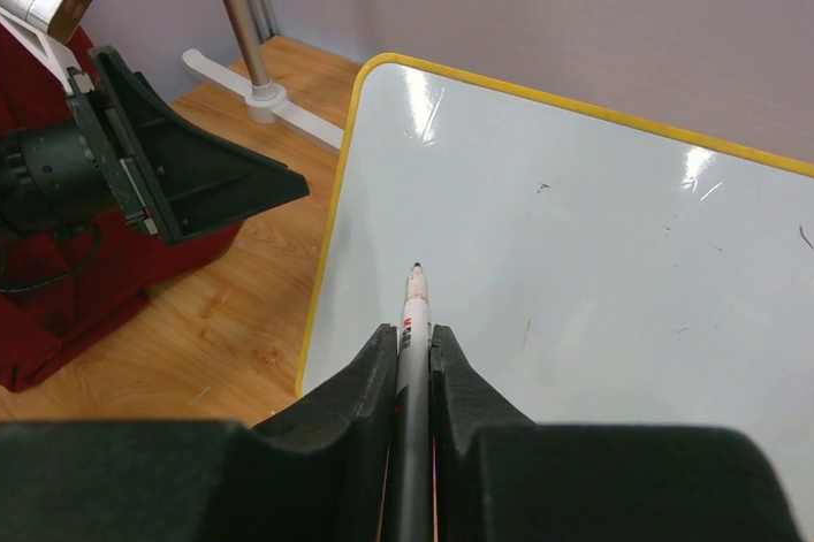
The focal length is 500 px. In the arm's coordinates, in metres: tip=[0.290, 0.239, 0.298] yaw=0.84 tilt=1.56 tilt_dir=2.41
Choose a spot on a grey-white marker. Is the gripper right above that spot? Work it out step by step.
Grey-white marker: pixel (416, 306)
Spot straight below the gripper: (437, 540)
Gap right in the picture ≈ -0.001 m
Gap up in the picture ≈ 0.016 m
Picture right, in the arm's axes = (cos(yaw), sin(yaw)) = (cos(0.84), sin(0.84)) = (0.667, 0.745)
Picture up, in the arm's axes = (-sin(yaw), cos(yaw)) = (-0.745, 0.667)
Move = gap right × picture right + gap up × picture up = -0.001 × (0.667, 0.745) + 0.016 × (-0.745, 0.667) = (-0.013, 0.010) m
Target = tip + move = (0.290, 0.239) + (-0.013, 0.010) = (0.277, 0.249) m
Distance to move = √((-0.013)² + 0.010²) = 0.016 m
Lined up (within 0.02 m)? 0.016 < 0.02, so yes
